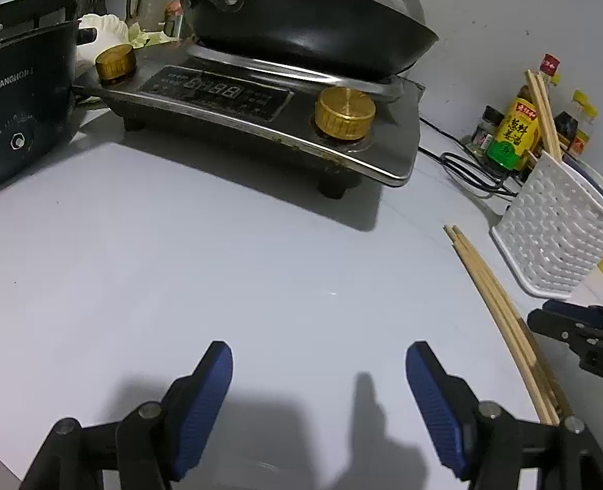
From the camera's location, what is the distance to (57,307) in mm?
138

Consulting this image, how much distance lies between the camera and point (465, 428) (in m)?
0.06

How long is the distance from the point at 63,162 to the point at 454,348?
36.6 cm

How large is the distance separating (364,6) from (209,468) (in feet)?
1.04

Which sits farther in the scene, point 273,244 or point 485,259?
point 485,259

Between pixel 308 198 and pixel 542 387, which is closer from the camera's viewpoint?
pixel 542 387

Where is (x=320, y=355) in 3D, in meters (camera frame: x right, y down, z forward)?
(0.010, 0.059, 0.160)

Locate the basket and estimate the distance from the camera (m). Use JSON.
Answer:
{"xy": [552, 232], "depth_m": 0.220}

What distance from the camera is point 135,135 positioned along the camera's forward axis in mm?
289

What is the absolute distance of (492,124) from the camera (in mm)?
474

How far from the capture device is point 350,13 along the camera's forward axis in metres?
0.21

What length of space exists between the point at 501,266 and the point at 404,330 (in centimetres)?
16.4

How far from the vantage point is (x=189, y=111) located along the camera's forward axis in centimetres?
21.4

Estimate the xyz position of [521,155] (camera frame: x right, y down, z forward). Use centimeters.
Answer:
(39.8, -17.2, 45.6)

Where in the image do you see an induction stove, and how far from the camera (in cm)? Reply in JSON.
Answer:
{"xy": [245, 104], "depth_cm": 21.6}

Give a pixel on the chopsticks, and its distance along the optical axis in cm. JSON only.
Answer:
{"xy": [490, 293], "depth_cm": 22.8}

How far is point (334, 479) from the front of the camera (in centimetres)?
11.2

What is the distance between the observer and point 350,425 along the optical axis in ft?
0.44

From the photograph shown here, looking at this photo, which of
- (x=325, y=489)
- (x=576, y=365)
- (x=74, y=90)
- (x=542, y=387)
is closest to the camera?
(x=325, y=489)

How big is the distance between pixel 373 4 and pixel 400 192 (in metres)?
0.19

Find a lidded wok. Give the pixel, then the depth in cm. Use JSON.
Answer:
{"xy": [310, 22], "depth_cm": 21.5}
